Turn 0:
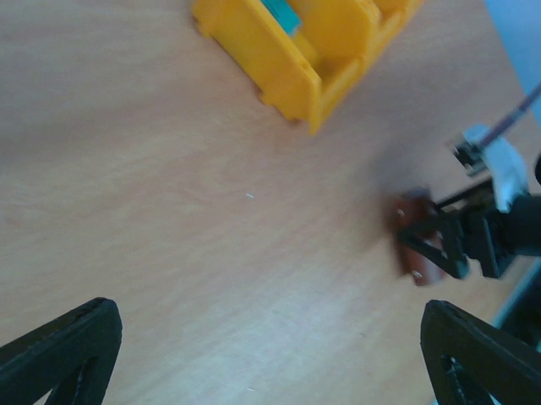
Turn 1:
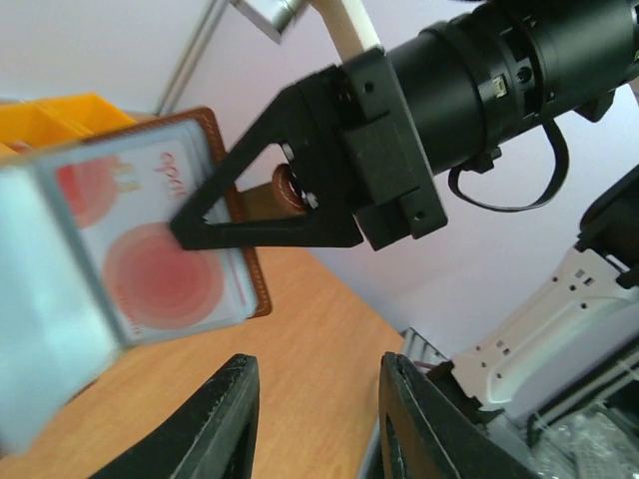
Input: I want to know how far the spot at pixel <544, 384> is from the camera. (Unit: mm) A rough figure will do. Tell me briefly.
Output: Roughly 721 mm from the viewpoint.
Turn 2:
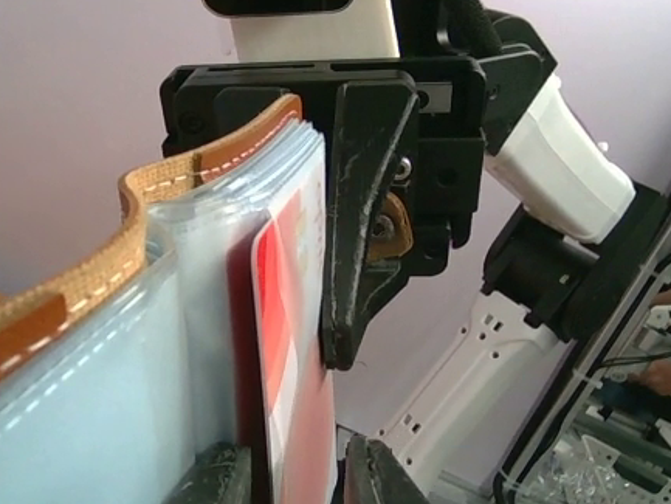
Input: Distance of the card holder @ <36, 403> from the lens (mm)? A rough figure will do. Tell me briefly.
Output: Approximately 48 mm.
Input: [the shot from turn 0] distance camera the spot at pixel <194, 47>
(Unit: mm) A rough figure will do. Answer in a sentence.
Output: The camera is 320 mm from the spot at pixel <194, 47>.
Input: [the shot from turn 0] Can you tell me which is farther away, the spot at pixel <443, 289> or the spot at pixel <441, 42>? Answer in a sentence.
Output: The spot at pixel <441, 42>, it's more distant.
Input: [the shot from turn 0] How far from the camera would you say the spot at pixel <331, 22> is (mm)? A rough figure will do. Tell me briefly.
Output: Roughly 351 mm from the viewpoint.
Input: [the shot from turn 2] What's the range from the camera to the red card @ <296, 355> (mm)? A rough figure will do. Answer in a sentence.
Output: It's 102 mm away.
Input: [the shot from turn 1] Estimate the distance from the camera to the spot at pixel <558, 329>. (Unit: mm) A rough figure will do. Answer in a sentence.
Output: It's about 383 mm away.
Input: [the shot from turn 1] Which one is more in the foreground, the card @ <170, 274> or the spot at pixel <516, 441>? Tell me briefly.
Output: Closer: the card @ <170, 274>
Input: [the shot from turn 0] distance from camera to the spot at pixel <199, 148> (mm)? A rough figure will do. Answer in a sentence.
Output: The spot at pixel <199, 148> sits about 304 mm away.
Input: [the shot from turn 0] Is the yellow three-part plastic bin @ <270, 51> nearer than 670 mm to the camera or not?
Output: yep
